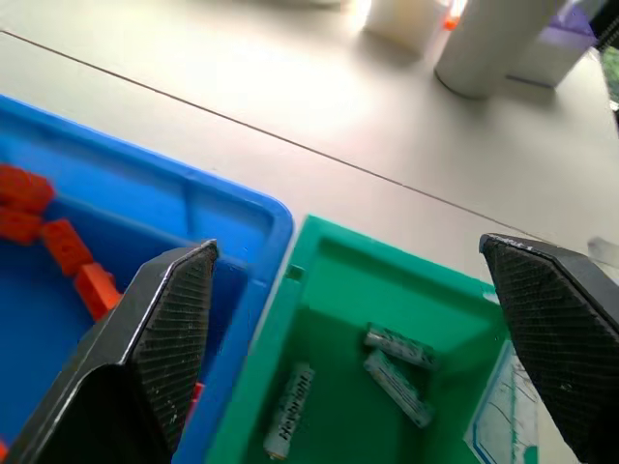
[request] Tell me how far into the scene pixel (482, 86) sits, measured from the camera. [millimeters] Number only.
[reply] 401
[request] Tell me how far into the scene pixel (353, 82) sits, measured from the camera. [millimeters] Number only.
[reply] 370
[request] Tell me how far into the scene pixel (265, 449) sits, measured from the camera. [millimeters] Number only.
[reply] 181
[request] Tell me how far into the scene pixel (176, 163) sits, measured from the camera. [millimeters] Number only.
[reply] 186
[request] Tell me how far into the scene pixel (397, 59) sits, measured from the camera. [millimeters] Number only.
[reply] 408
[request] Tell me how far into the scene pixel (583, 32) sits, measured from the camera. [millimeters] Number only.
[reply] 442
